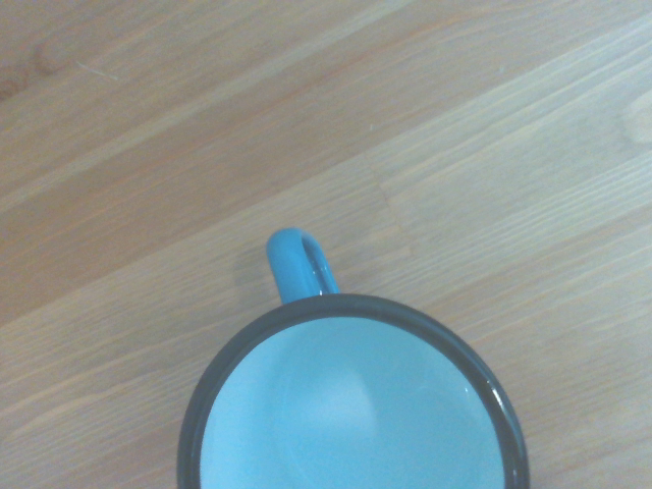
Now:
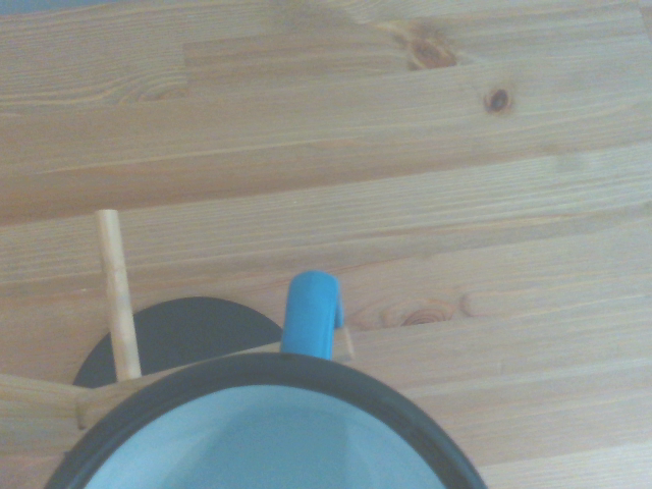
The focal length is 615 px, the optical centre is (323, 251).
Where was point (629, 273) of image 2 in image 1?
out of view
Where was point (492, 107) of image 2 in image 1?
out of view
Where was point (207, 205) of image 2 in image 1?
out of view
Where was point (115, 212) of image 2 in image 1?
out of view
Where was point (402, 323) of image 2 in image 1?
out of view
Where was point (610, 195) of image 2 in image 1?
out of view
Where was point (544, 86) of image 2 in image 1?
out of view
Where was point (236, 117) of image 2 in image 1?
out of view
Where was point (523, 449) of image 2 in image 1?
[160, 230]
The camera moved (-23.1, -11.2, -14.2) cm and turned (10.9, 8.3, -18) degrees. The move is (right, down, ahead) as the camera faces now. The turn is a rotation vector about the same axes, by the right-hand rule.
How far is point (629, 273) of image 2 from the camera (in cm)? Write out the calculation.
Same point in image 1: out of view, so can't triangulate
Estimated depth: about 42.0 cm
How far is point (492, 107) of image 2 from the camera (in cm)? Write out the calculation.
Same point in image 1: out of view, so can't triangulate
Estimated depth: about 44.9 cm
